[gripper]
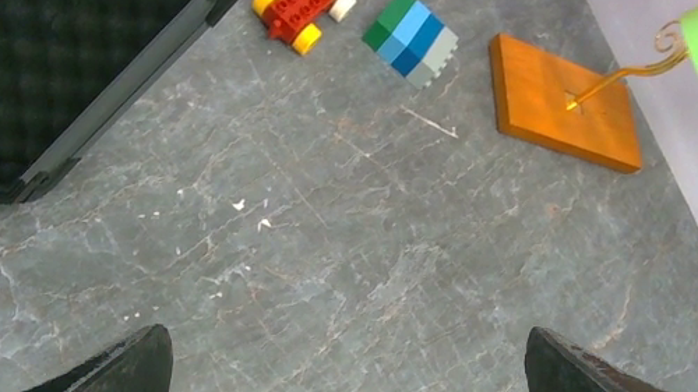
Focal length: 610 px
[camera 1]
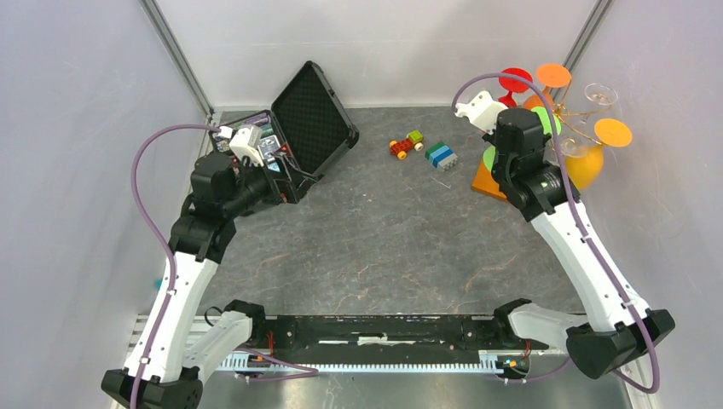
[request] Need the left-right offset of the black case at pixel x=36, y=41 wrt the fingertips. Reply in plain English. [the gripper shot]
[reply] The lateral offset of the black case at pixel x=36, y=41 from the gripper fingertips is 0.180 metres left.
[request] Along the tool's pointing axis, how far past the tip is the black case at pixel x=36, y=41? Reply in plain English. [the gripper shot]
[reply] The fingertips would draw even with the black case at pixel x=36, y=41 after a forward move of 0.238 metres.
